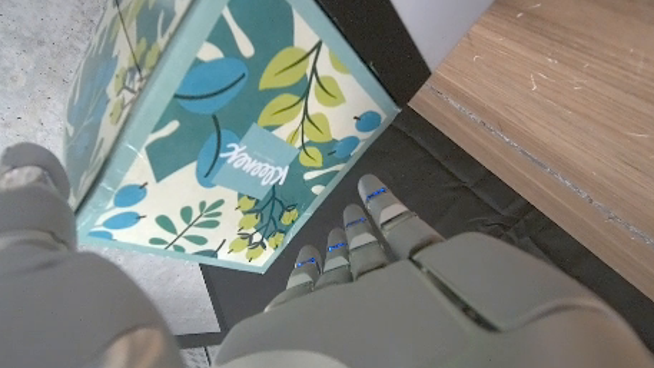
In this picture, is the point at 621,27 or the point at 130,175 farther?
the point at 621,27

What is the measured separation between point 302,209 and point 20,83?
937mm

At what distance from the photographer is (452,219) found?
2.242ft

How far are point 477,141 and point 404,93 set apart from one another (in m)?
0.423

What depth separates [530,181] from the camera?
484 mm

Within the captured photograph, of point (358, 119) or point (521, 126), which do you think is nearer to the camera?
point (358, 119)

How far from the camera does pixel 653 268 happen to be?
370mm

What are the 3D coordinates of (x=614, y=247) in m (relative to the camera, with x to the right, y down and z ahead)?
(0.365, 0.075, 0.421)

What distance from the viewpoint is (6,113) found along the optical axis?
0.766 metres

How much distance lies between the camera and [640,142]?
0.669ft

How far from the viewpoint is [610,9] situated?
147 millimetres

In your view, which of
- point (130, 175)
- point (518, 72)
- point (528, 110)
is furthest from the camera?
point (528, 110)

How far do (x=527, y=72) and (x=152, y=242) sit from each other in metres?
0.266

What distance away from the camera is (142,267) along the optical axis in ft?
4.130

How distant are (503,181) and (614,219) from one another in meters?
0.319

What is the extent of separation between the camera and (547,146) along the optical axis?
0.326 metres

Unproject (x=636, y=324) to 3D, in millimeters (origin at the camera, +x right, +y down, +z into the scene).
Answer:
(466, 196, 493)

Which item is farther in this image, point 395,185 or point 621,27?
point 395,185

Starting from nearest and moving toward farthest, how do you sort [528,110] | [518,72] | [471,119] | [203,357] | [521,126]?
[518,72]
[528,110]
[521,126]
[471,119]
[203,357]

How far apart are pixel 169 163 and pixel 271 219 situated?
0.067 m

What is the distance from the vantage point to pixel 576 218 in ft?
1.473

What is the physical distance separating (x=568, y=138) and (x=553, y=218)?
0.353 metres

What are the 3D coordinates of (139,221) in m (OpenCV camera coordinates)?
(-0.081, 0.015, 0.135)
